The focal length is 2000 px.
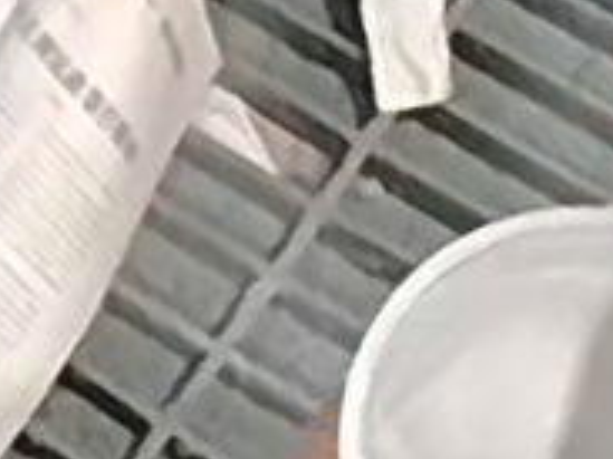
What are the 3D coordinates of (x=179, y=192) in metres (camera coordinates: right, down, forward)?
(-0.058, -0.017, 0.917)

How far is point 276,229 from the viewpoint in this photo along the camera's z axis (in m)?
0.928

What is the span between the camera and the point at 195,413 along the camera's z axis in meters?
0.895

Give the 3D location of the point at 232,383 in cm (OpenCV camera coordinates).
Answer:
(-3.3, 6.9, 89.8)

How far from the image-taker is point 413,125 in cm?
93.6

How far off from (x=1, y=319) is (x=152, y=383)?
0.151 meters

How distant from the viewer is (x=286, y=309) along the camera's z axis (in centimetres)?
90.1

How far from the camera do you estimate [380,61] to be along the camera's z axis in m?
0.925

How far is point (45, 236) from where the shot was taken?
77.7cm

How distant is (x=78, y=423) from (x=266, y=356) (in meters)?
0.090

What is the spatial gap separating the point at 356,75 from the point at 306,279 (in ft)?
0.349

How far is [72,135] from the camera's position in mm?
771

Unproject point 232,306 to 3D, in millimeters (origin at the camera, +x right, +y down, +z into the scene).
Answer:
(-33, 35, 903)

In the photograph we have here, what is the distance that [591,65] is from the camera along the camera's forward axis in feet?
3.146

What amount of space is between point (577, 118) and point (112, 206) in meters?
0.257

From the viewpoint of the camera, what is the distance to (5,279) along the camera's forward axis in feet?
2.531

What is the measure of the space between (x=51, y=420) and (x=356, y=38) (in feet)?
0.752
